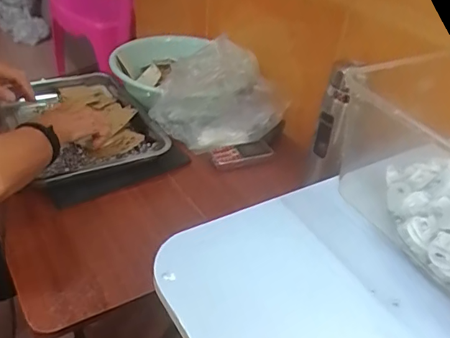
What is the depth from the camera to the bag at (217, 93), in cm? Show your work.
Edges: (153, 119), (255, 56)
Real size across the line of sight ≈ 23.8 cm
Size in pixels = sqrt((255 - 153)^2 + (119 - 56)^2) = 120 px
Focal length ≈ 460 px
Depth = focal length * real size / size in pixels = 460 * 23.8 / 120 = 91.2 cm
